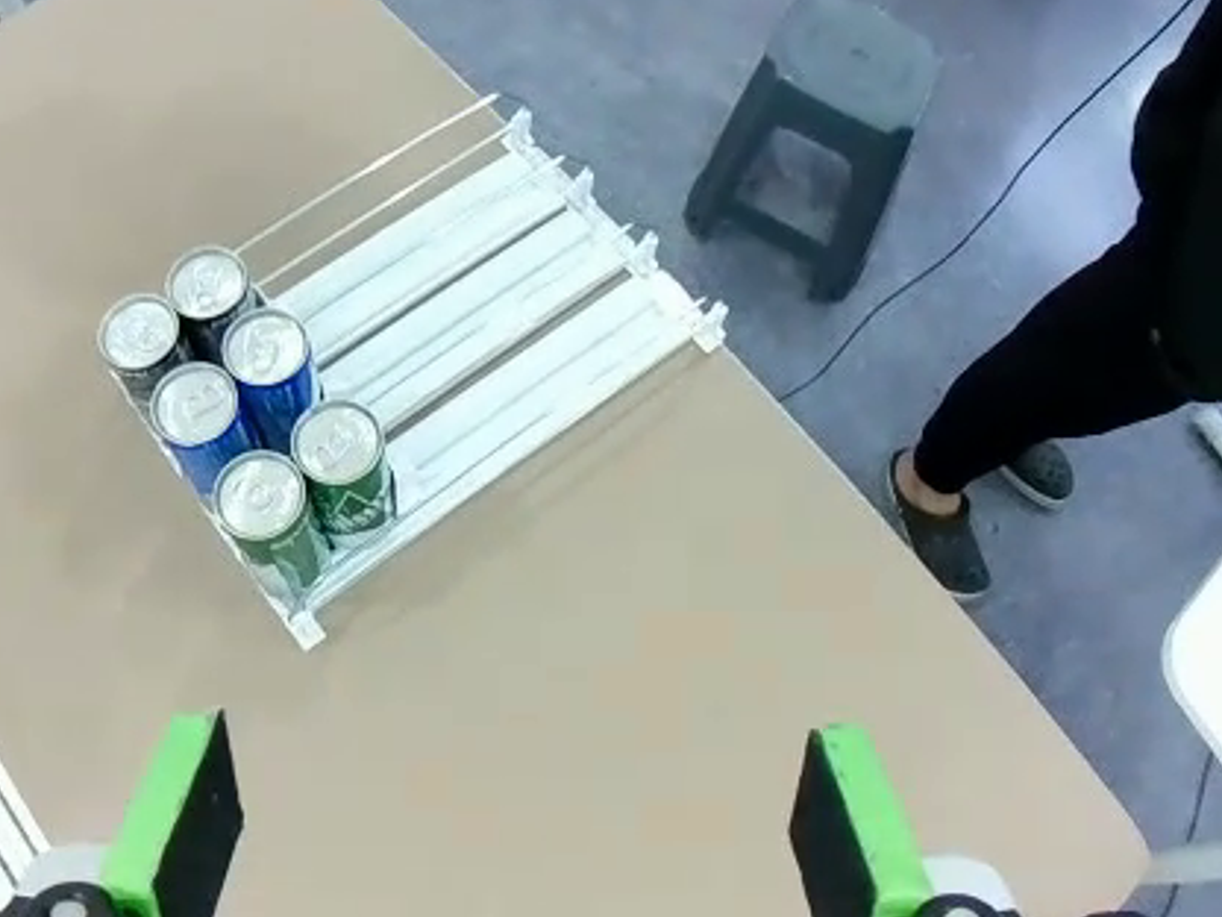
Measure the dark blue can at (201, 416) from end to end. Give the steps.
True span ≈ 6.2 cm
Opposite edges: (172, 371), (229, 460)
Apparent span = sqrt((229 - 172)^2 + (460 - 371)^2) = 106 px
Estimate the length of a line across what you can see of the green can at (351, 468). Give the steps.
True span ≈ 4.6 cm
Opposite edges: (309, 485), (386, 455)
Apparent span = sqrt((386 - 309)^2 + (485 - 455)^2) = 83 px
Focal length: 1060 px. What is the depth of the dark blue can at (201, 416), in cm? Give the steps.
Distance from the camera = focal length * true span / apparent span = 1060 * 6.2 / 106 = 62.0 cm
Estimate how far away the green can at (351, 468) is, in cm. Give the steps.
Distance from the camera = focal length * true span / apparent span = 1060 * 4.6 / 83 = 58.7 cm
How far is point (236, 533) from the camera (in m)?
0.570
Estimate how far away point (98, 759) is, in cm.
65.1
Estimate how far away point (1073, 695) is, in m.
1.587
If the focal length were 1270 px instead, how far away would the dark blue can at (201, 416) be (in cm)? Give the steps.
Distance from the camera = focal length * true span / apparent span = 1270 * 6.2 / 106 = 74.3 cm
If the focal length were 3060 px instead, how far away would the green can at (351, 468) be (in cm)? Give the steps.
Distance from the camera = focal length * true span / apparent span = 3060 * 4.6 / 83 = 169.6 cm
